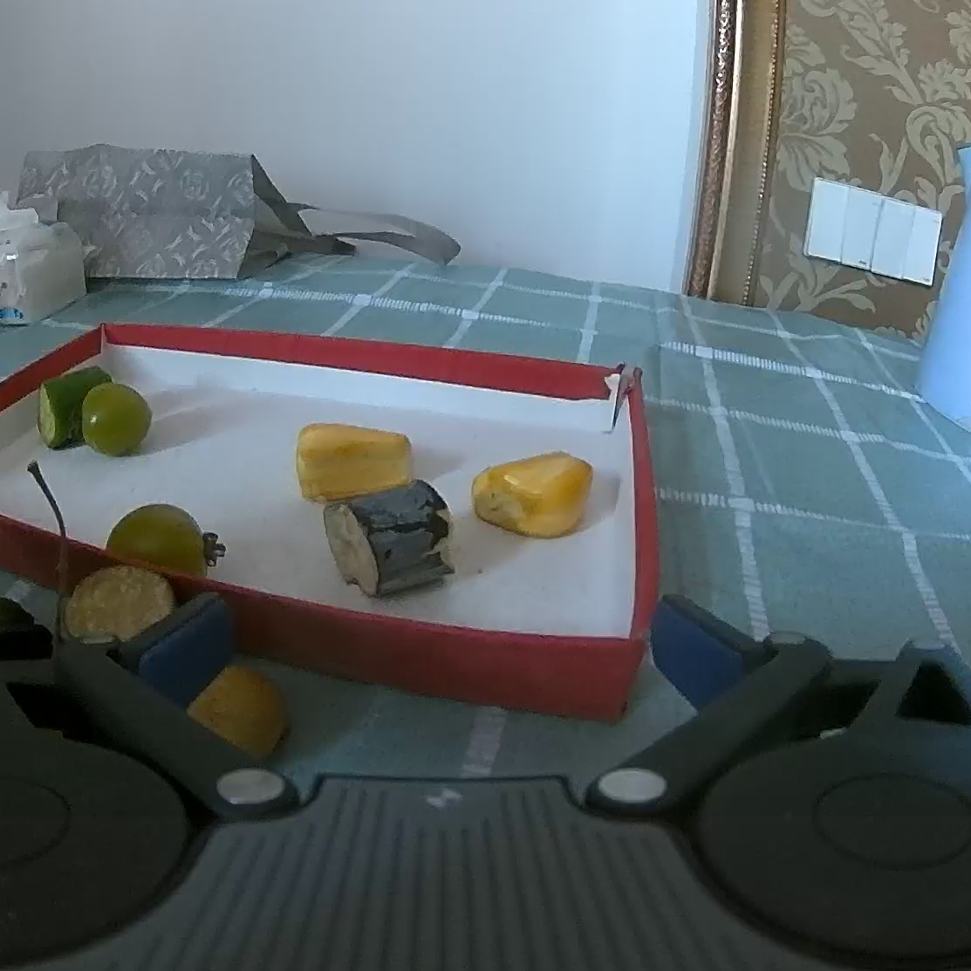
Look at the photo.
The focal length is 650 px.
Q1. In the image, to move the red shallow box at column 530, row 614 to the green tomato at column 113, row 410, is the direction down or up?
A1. up

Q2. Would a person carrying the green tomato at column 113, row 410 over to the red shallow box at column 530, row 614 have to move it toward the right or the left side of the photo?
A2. right

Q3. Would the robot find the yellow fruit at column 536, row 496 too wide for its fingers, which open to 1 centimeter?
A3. yes

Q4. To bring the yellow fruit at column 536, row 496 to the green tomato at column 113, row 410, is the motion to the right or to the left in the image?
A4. left

